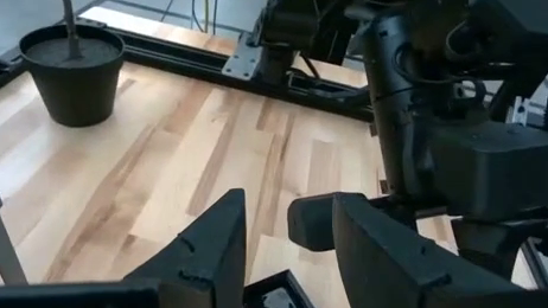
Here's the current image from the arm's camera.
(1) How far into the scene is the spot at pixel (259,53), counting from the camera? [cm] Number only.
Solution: 71.2
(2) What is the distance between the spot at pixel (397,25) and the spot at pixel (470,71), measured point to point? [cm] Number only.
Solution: 5.4
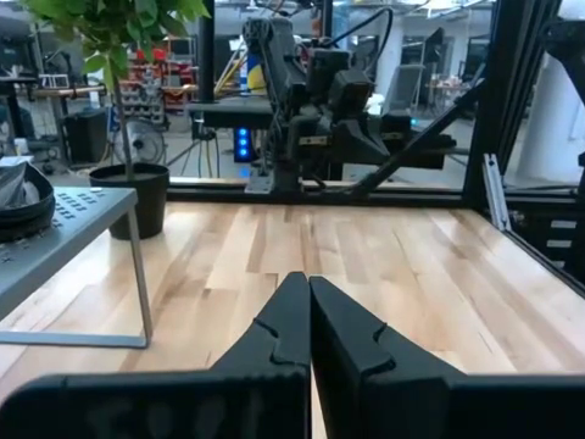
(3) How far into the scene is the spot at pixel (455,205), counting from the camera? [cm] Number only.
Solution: 76.2
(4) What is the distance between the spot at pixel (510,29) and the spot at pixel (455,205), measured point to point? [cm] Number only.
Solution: 30.5
